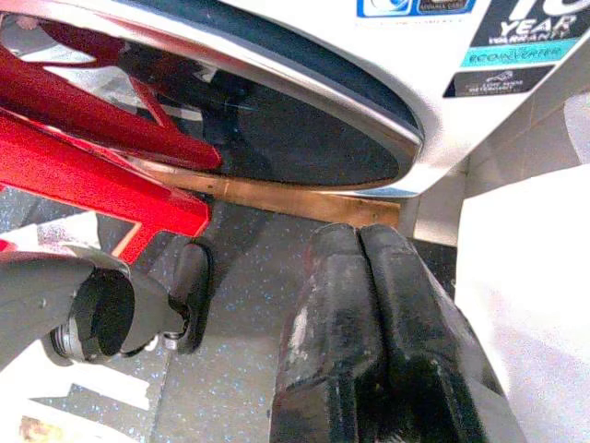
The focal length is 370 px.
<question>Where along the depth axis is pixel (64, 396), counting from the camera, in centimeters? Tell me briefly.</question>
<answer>Pixel (64, 396) sits 69.5 centimeters from the camera.</answer>
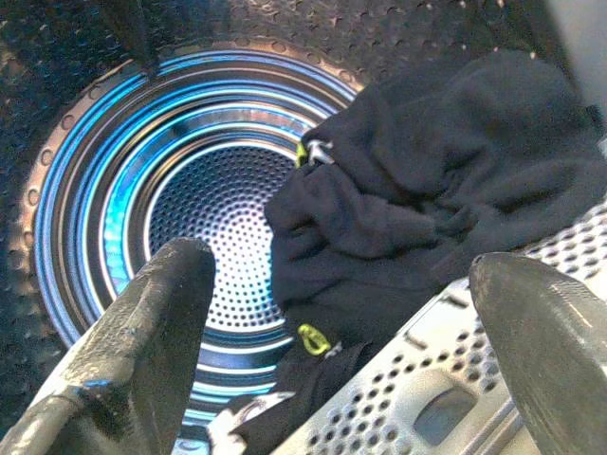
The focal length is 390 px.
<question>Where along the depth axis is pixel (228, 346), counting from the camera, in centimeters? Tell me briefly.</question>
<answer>Pixel (228, 346) sits 60.9 centimeters from the camera.</answer>
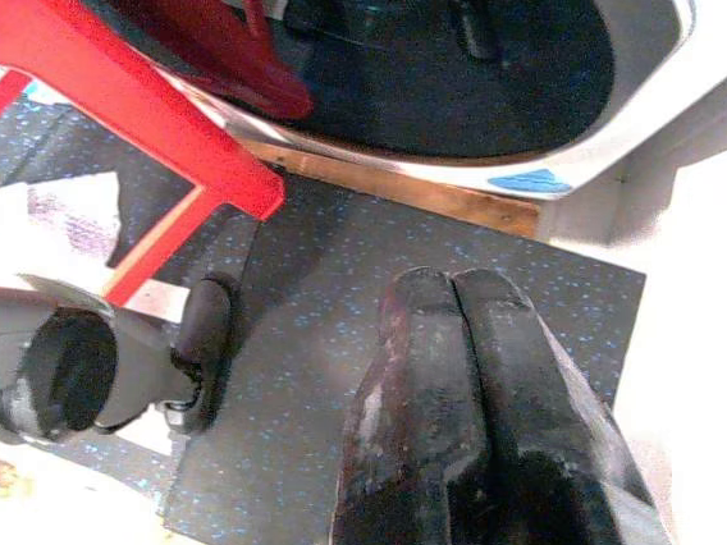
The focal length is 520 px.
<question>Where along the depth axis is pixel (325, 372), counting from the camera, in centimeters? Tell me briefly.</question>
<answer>Pixel (325, 372) sits 64.3 centimeters from the camera.</answer>
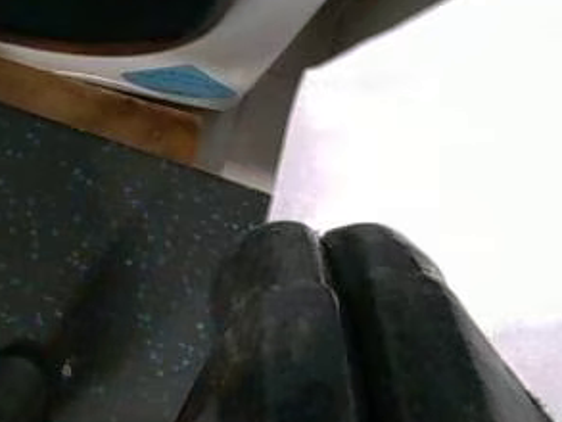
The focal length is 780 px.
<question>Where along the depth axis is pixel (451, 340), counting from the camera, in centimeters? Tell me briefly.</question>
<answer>Pixel (451, 340) sits 6.7 centimeters from the camera.</answer>
